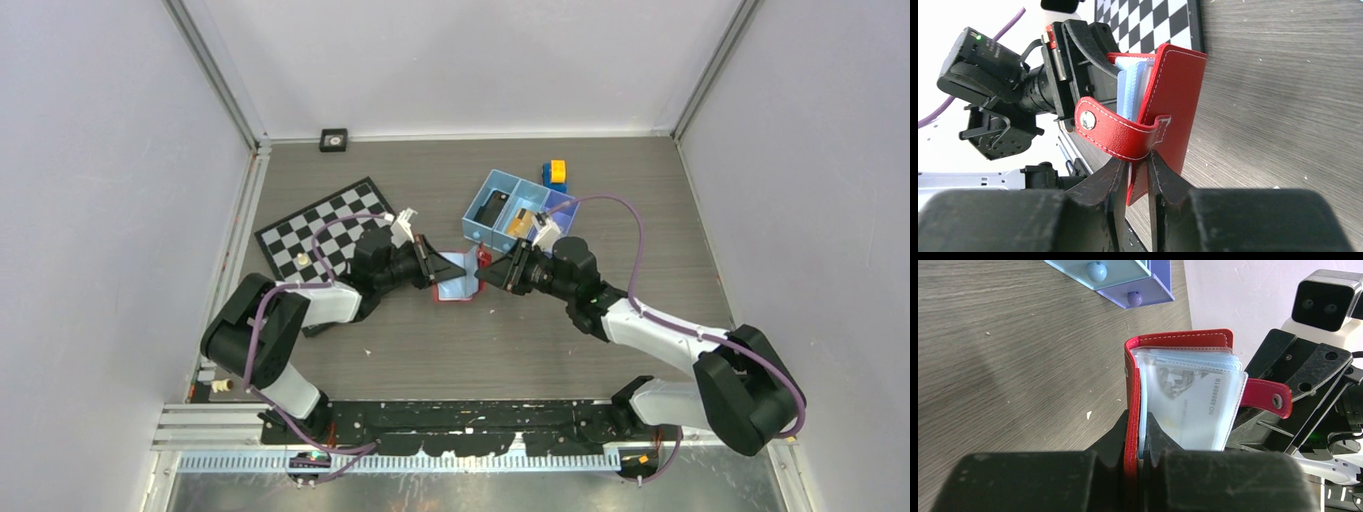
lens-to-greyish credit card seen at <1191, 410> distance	13.4 centimetres
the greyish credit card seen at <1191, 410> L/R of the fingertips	right
